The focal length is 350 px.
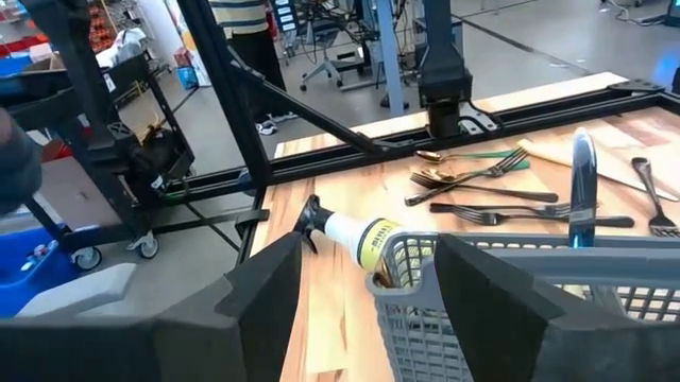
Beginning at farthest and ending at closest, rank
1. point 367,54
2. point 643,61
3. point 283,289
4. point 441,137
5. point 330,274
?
point 367,54 → point 643,61 → point 441,137 → point 330,274 → point 283,289

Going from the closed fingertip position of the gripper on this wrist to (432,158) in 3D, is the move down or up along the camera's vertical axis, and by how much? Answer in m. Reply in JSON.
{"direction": "up", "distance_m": 0.073}

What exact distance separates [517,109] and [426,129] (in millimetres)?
181

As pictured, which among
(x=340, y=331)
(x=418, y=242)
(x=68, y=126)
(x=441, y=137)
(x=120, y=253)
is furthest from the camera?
(x=120, y=253)

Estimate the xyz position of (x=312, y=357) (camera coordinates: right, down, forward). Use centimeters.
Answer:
(-2.7, 17.6, 36.2)

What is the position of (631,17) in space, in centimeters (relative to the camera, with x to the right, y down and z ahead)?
(262.9, -154.6, 308.0)

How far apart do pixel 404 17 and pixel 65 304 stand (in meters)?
3.113

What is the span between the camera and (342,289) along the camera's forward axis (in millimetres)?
427

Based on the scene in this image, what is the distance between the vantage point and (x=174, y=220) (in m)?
1.979

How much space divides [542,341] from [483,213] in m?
0.446

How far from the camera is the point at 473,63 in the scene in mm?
3075

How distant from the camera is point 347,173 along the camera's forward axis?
0.647m

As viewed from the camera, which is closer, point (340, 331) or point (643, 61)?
point (340, 331)

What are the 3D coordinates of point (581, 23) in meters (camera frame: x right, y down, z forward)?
(2.349, -1.603, 3.308)

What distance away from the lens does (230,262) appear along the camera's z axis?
5.210 ft

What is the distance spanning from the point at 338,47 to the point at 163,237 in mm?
2724

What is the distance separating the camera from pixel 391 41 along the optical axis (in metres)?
2.092

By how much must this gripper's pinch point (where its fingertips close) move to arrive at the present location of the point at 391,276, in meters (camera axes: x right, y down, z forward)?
(0.029, 0.046, 0.149)

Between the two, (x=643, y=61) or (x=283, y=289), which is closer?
(x=283, y=289)

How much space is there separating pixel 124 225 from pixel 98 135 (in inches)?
50.44

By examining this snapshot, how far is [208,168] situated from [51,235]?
0.964 metres

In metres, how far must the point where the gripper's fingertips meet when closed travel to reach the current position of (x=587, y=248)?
0.114

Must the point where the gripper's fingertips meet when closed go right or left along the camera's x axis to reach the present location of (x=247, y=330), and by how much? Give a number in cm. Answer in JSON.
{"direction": "left", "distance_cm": 2.6}

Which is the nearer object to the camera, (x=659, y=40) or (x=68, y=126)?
(x=68, y=126)

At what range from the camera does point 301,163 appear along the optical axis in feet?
2.296

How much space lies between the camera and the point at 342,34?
365.3cm

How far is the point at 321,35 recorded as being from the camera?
3385 mm
